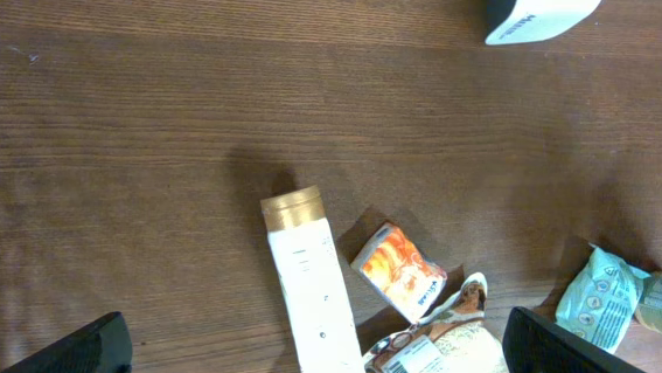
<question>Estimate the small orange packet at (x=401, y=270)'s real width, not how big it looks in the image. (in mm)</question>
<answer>Approx. 50 mm.</answer>
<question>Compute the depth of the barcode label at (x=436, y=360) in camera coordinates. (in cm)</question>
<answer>Approx. 32.1 cm.</answer>
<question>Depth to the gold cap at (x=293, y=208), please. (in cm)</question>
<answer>Approx. 28.2 cm.</answer>
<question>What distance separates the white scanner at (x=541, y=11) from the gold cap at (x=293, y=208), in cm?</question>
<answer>Approx. 26.6 cm.</answer>
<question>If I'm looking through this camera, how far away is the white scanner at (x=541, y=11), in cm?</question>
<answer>Approx. 31.6 cm.</answer>
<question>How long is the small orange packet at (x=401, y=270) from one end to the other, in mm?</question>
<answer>Approx. 80 mm.</answer>
